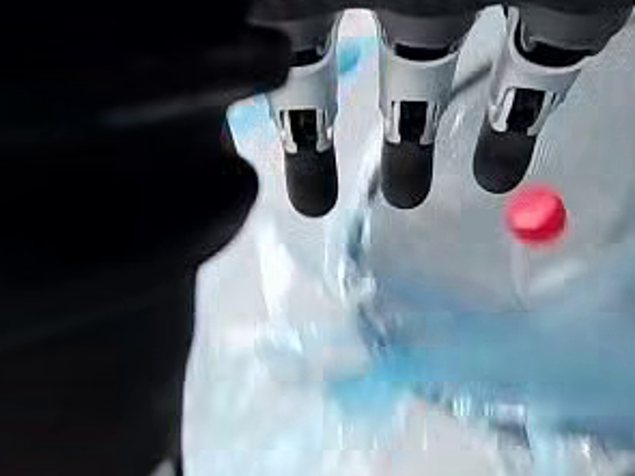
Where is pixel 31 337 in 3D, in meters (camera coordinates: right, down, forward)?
(-0.022, 0.007, 0.051)

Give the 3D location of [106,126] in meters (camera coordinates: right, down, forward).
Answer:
(-0.016, -0.008, 0.050)

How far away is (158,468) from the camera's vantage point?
65mm

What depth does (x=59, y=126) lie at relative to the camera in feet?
0.159

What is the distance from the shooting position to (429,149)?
18.2 cm

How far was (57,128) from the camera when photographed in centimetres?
4.8

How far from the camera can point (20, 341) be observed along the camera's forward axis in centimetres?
5.1

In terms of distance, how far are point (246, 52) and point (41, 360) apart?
0.099 feet

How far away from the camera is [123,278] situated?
53 mm

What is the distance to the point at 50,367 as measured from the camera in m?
0.054

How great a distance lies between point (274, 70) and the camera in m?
0.062

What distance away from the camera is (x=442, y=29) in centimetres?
11.5

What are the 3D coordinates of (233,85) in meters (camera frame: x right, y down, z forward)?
(-0.007, -0.013, 0.057)
